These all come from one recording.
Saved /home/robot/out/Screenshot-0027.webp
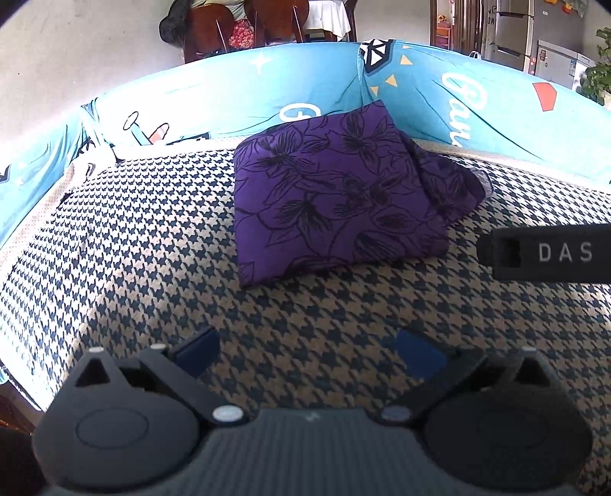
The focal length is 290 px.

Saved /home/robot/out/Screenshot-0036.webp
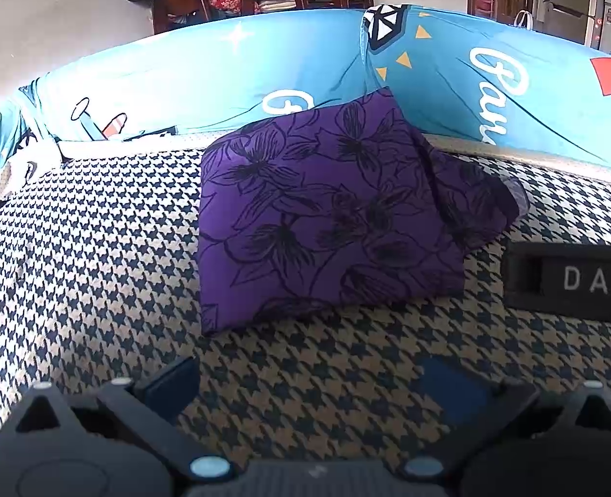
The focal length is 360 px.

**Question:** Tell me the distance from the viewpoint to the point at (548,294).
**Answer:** 3 in

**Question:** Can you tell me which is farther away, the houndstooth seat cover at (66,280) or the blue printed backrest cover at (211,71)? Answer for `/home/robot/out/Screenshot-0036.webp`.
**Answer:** the blue printed backrest cover

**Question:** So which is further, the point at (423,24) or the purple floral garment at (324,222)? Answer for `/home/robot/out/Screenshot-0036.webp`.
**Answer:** the point at (423,24)

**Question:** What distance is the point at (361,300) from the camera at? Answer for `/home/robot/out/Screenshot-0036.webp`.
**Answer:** 11 in

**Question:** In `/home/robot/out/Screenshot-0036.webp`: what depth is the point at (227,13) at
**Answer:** 56 in

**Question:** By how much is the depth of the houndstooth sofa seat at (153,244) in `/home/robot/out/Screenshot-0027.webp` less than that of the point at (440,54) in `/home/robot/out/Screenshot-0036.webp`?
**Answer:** 2 in

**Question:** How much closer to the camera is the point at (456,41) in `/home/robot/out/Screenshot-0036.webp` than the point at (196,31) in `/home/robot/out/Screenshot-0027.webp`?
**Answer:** 29 in

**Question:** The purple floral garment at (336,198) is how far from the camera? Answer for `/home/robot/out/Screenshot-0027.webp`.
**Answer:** 12 in

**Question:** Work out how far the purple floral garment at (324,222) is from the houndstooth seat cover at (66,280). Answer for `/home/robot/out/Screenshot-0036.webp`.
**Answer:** 12 in

